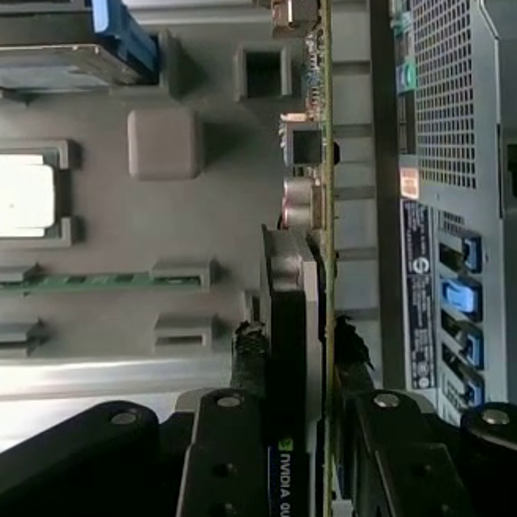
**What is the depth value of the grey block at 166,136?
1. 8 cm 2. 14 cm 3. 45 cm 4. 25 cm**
4

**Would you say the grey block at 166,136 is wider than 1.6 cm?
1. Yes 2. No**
1

